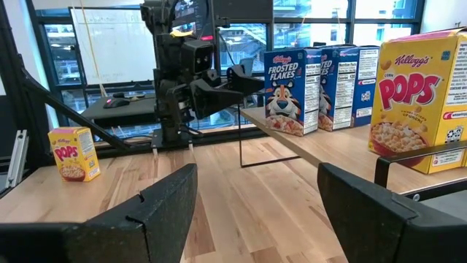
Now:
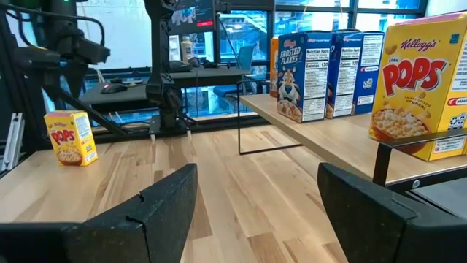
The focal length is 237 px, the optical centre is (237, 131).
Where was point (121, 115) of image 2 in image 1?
[123, 129]
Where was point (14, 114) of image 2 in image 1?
[19, 131]
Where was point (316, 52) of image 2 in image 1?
[312, 67]
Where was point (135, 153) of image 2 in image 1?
[137, 168]
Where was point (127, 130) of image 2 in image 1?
[129, 144]
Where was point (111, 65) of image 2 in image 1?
[113, 79]
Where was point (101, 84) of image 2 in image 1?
[104, 99]
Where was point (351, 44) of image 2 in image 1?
[347, 58]
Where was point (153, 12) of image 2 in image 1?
[155, 27]
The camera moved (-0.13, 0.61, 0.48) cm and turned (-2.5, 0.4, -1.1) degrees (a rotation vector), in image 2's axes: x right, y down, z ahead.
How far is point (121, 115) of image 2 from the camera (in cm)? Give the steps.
In image 1: (123, 129)
Lens distortion: small
Without the rotation = (123, 129) rotated by (2.5, -0.4, 1.1) degrees = (121, 116)
Parallax in y = 116 - 115 = 1 px, too small to triangulate
Depth by eye: about 105.1 cm
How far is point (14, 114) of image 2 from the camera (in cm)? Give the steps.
In image 1: (19, 131)
Lens distortion: small
Without the rotation = (19, 131) rotated by (2.5, -0.4, 1.1) degrees = (16, 116)
Parallax in x = 16 - 14 = 2 px, too small to triangulate
Depth by eye: about 59.6 cm
